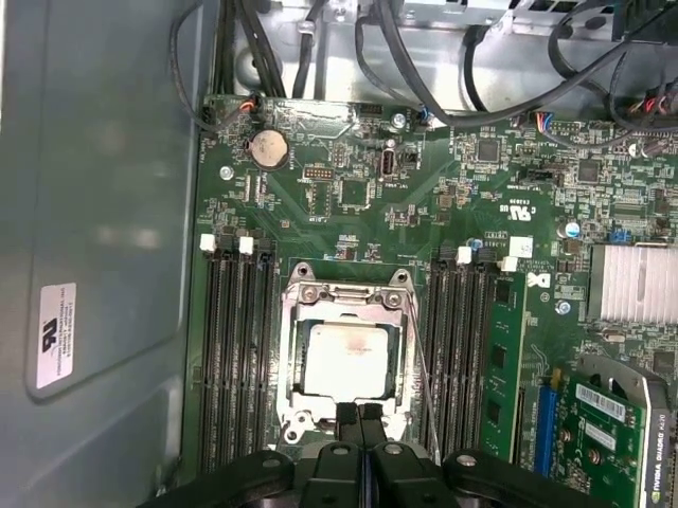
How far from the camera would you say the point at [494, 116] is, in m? ~0.228 metres
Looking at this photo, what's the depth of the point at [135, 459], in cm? ~19.1 centimetres
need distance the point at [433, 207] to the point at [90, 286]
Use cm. ~17.2 centimetres
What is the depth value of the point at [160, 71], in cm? ~18.5 centimetres
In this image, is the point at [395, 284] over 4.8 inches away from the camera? yes
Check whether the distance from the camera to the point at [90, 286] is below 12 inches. yes
